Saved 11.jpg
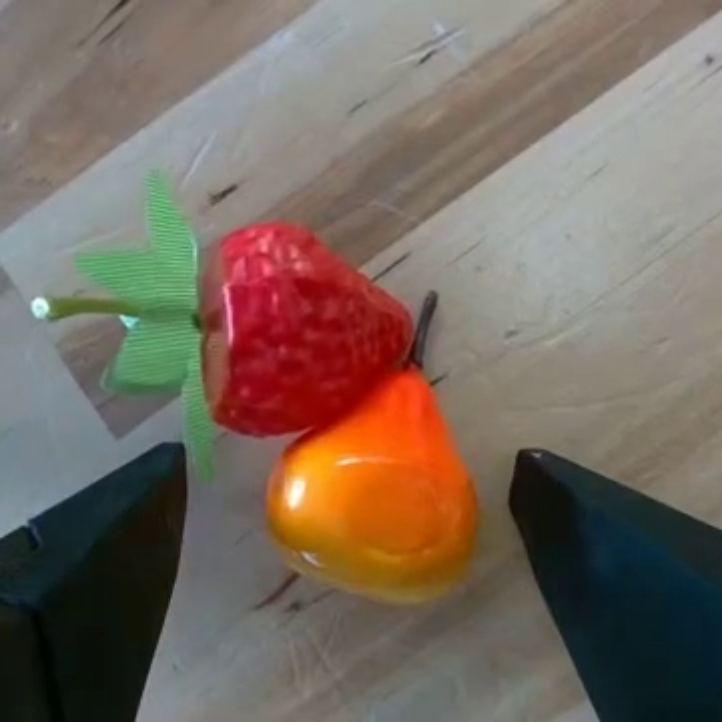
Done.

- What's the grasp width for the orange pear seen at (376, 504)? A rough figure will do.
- 3 cm
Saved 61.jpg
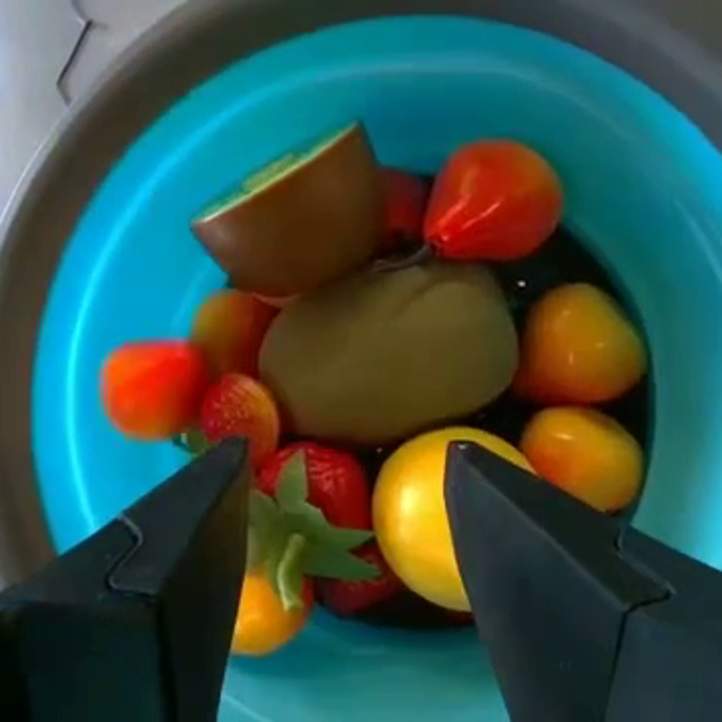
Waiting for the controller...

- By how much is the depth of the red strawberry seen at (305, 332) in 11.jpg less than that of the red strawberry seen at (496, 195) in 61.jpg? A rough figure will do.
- 6 cm
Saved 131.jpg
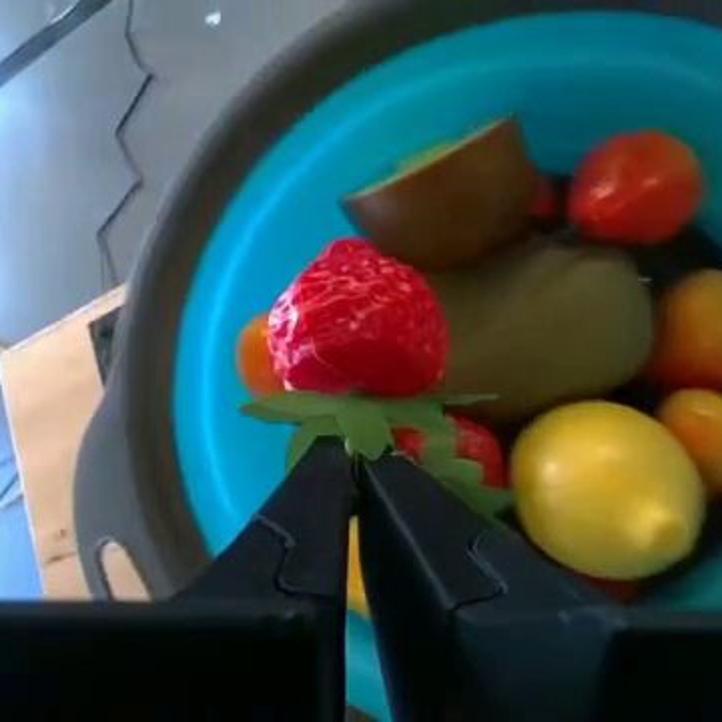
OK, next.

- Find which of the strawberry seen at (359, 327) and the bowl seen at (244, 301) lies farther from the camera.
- The bowl
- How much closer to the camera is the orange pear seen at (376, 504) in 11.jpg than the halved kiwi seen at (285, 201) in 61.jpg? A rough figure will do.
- 6 cm
